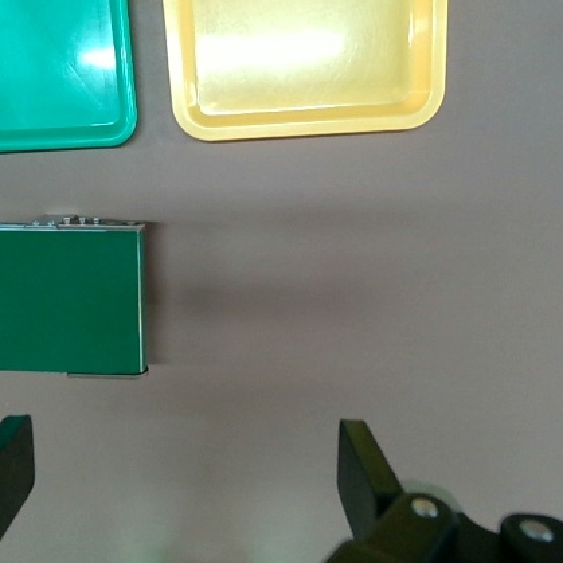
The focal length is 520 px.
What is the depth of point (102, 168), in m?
0.551
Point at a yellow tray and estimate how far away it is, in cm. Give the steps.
Position in the image: (307, 22)
Edge pixels: (167, 29), (445, 29)
Span in pixels = 445 - 167 = 278 px
Physical span: about 26.6 cm
Distance from the camera = focal length * physical span / span in pixels = 520 * 26.6 / 278 = 49.8 cm
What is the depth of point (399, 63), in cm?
51.9
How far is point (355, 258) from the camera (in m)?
0.564
